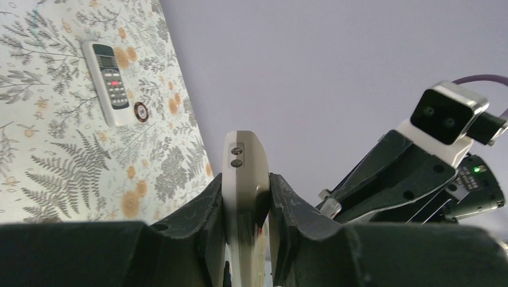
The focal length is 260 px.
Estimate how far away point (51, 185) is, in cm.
30.7
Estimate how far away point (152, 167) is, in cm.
51.4
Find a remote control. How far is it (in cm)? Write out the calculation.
Position in the image: (99, 55)
Edge pixels: (95, 42), (122, 125)
Span in the image = sqrt((122 - 95)^2 + (125 - 42)^2) = 87 px
Real span: about 13.2 cm
Depth = focal length * real span / span in the image = 260 * 13.2 / 87 = 39.4 cm
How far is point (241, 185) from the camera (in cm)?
10.8
